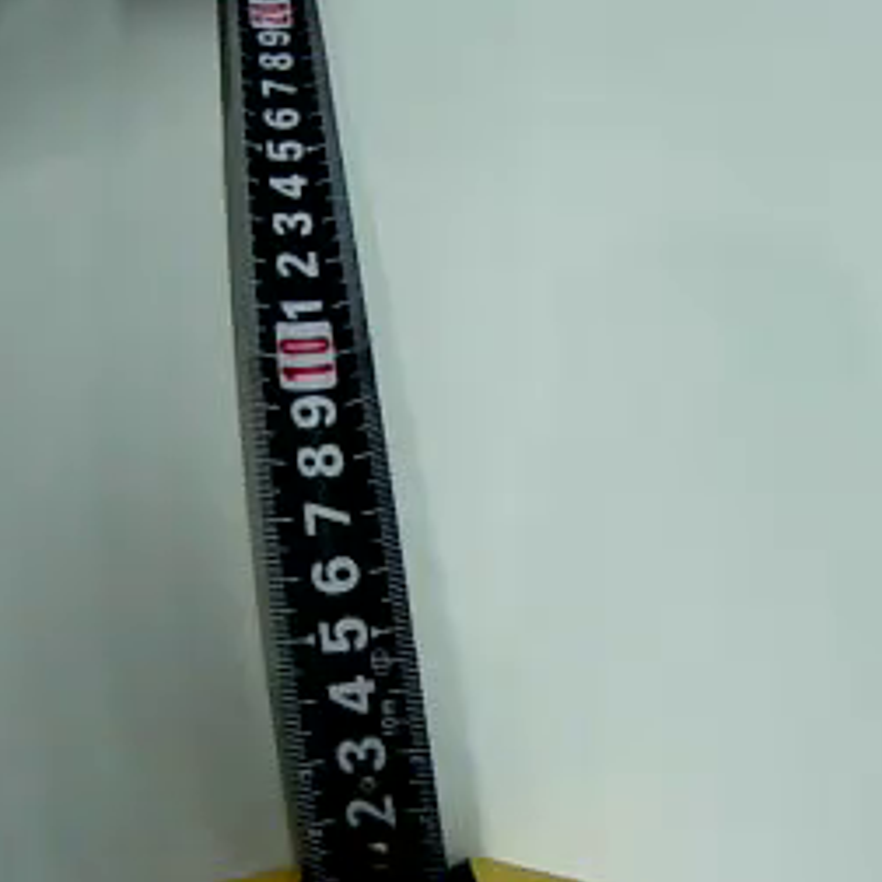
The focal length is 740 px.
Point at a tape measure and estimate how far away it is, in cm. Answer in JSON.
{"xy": [323, 502], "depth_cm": 12.3}
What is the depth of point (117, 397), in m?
0.144
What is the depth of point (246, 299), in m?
0.132
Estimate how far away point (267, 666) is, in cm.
12.9
